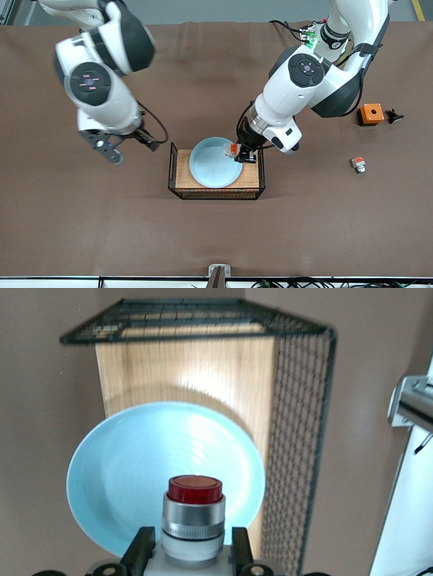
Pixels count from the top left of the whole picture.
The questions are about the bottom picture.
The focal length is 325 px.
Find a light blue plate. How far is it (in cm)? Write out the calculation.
Position in the image: (122, 469)
Endpoints: (66, 488), (262, 464)
Size in the image = √((262 - 66)² + (488 - 464)²) = 197 px
True size ≈ 17.9 cm
Depth = focal length × true size / size in the image = 325 × 17.9 / 197 = 29.5 cm
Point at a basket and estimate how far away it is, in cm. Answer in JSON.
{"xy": [302, 440], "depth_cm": 50.0}
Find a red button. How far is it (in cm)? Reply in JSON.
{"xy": [193, 510], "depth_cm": 13.2}
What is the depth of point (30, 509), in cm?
49.7
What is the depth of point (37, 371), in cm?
41.3
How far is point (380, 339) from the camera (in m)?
0.453
